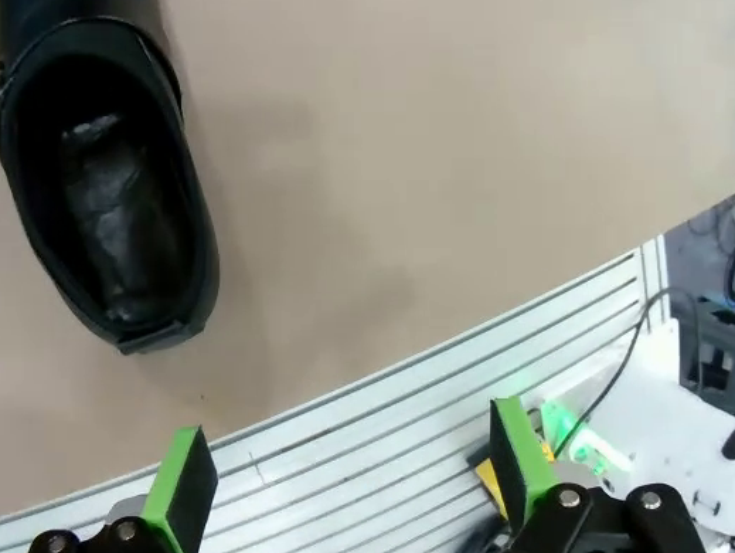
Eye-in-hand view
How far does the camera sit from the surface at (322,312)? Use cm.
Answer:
Around 28.9 cm.
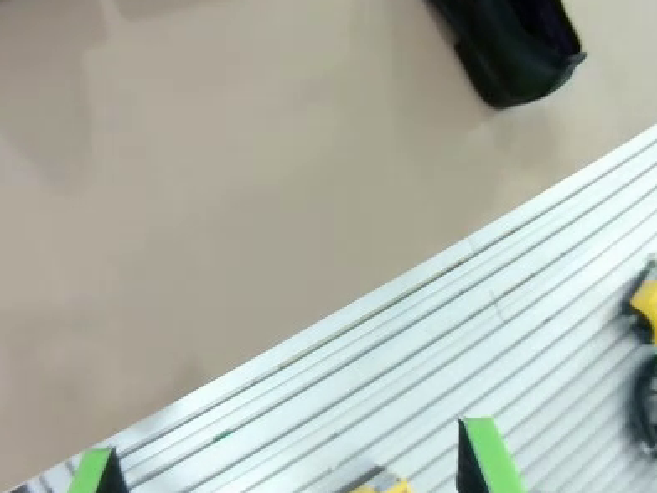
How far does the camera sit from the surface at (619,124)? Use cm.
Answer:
Around 61.8 cm.
